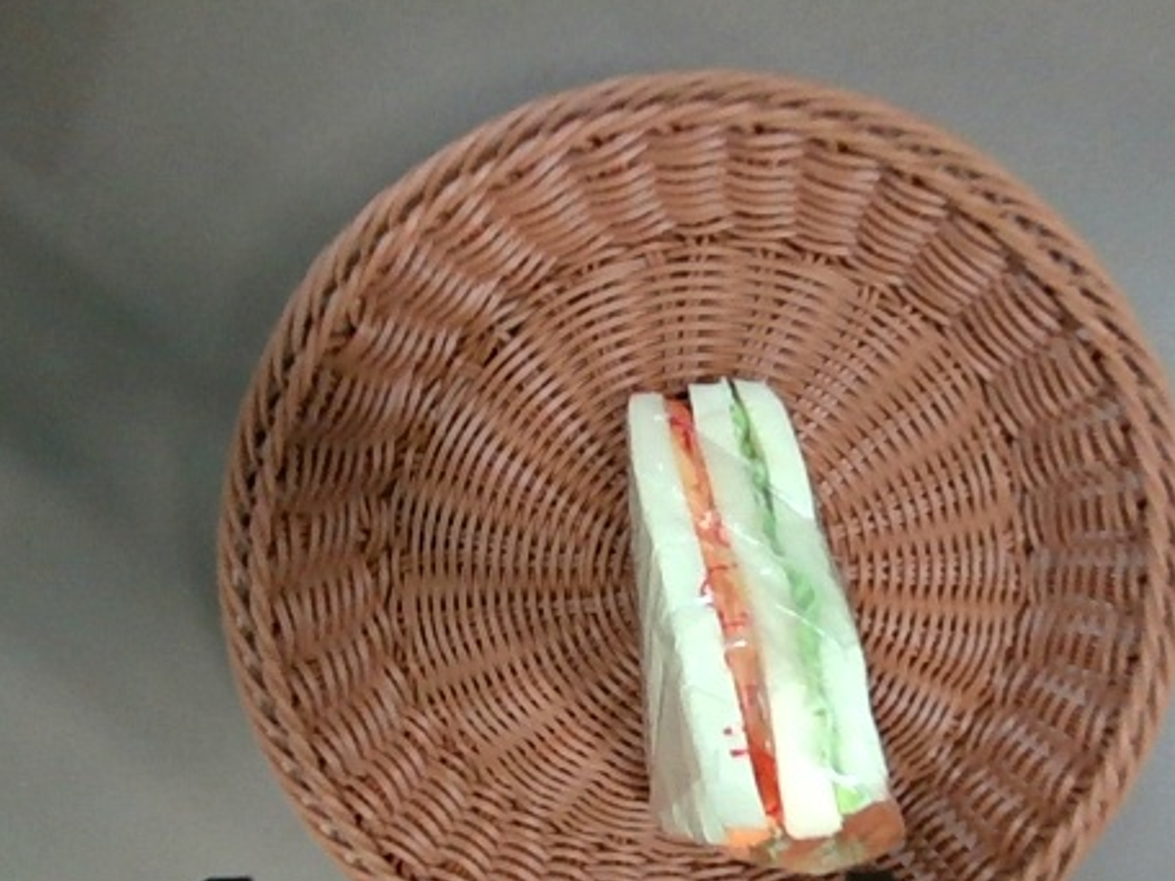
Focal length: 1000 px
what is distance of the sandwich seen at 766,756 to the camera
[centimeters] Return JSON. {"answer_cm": 23.9}
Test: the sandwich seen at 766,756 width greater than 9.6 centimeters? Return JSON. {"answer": false}
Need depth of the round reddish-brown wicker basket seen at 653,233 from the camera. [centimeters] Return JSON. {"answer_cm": 31.8}
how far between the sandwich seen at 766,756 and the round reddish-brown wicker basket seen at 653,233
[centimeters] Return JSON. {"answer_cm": 17.3}
